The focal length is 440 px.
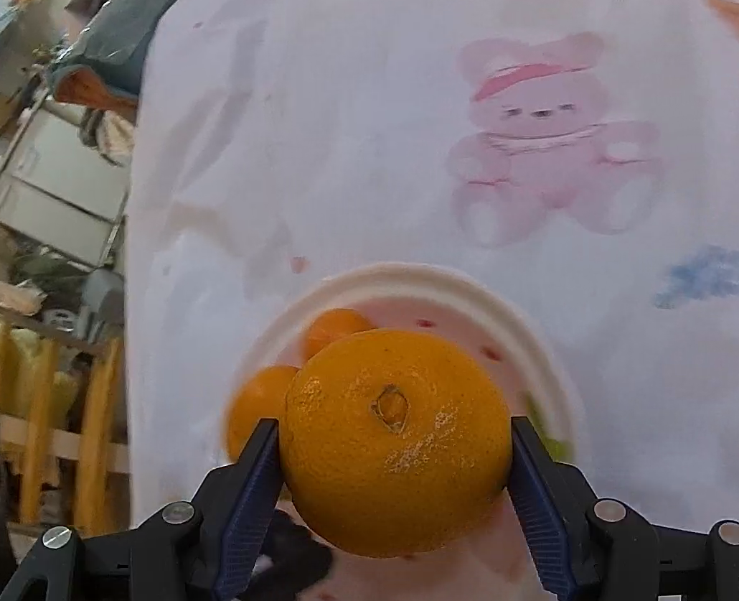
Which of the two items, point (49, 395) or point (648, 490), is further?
point (49, 395)

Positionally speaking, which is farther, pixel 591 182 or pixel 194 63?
pixel 194 63

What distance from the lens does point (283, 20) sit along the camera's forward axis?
388mm

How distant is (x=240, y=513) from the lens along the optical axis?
0.251 ft

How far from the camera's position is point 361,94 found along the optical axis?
0.936 feet

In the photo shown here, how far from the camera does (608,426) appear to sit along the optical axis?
139 mm

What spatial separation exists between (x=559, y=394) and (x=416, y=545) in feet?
0.259

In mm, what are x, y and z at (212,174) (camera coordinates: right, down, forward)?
(-129, -103, 336)

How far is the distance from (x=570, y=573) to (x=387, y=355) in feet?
0.216

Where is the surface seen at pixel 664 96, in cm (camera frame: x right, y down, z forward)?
(13.8, -9.9, 15.9)

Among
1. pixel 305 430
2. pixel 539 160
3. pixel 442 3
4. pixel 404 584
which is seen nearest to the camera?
pixel 305 430

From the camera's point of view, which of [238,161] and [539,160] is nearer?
[539,160]

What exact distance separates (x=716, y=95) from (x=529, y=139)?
10.1 centimetres

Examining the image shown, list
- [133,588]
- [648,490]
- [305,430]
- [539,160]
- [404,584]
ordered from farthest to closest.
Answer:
1. [539,160]
2. [404,584]
3. [648,490]
4. [305,430]
5. [133,588]

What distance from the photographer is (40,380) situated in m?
1.248

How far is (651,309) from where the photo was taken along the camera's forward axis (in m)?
0.141

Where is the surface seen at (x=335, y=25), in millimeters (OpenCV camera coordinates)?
(-33, -242, 335)

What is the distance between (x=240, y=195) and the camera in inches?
12.51

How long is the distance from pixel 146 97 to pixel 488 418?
43.3cm

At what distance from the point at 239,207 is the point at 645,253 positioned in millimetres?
269

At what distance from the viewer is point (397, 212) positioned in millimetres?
234

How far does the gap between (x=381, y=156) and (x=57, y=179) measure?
2.443 metres

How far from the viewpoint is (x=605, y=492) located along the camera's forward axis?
13.0 centimetres
